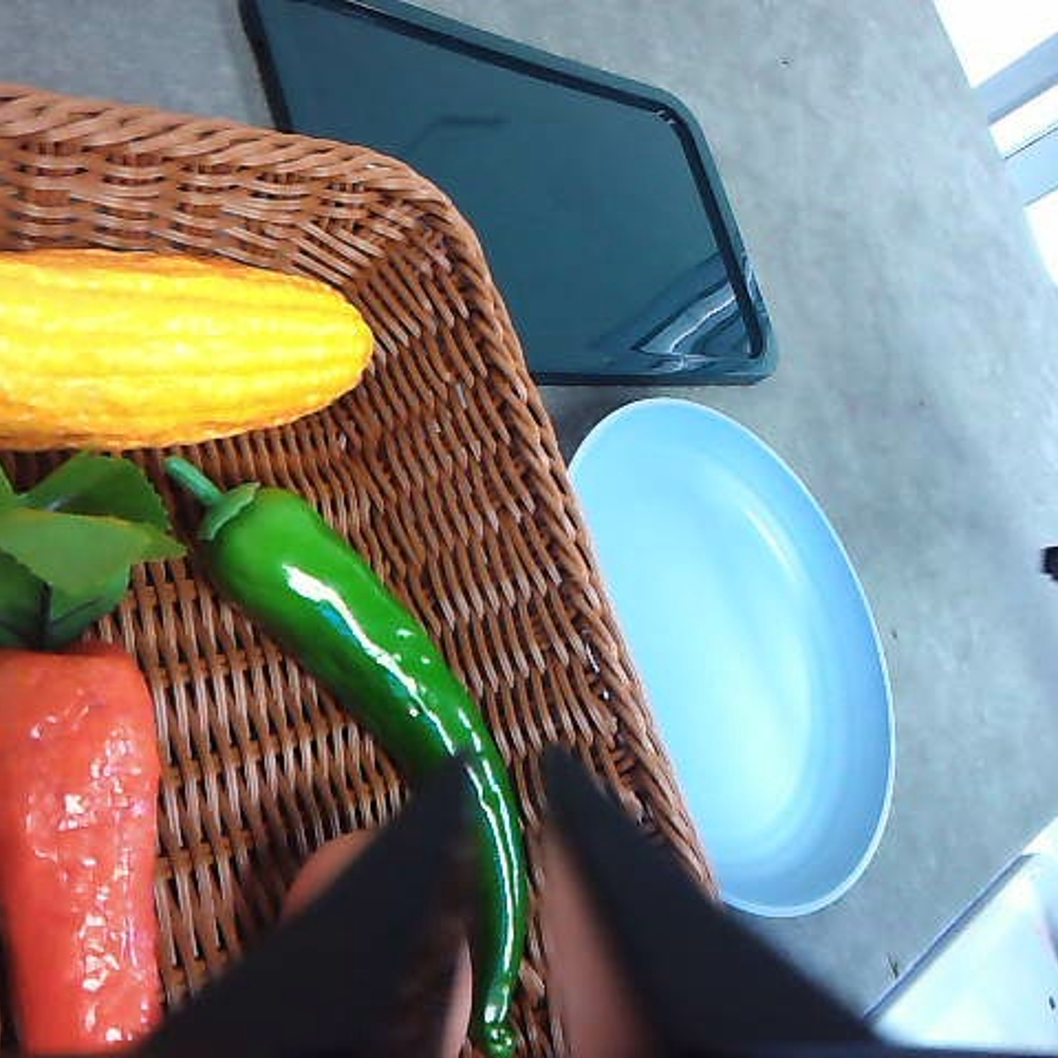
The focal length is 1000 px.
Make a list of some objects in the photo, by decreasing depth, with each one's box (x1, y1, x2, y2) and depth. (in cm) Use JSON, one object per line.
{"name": "dark green tray", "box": [245, 0, 776, 384], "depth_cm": 46.6}
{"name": "light blue plate", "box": [571, 399, 895, 917], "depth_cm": 43.6}
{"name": "green chili pepper", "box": [165, 456, 527, 1058], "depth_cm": 24.6}

